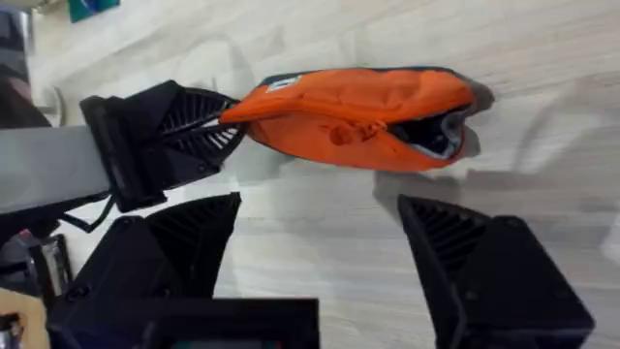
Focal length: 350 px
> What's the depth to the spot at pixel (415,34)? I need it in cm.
31.2 cm, roughly.
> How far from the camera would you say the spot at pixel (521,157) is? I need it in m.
Around 0.276 m.
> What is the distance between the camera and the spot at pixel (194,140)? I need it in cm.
It's 31.5 cm away.
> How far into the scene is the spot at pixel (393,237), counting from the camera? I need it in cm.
The camera is 34.2 cm from the spot at pixel (393,237).
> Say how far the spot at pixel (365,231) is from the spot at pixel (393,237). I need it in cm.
Roughly 3.0 cm in a straight line.
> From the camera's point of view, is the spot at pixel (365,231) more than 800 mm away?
No.
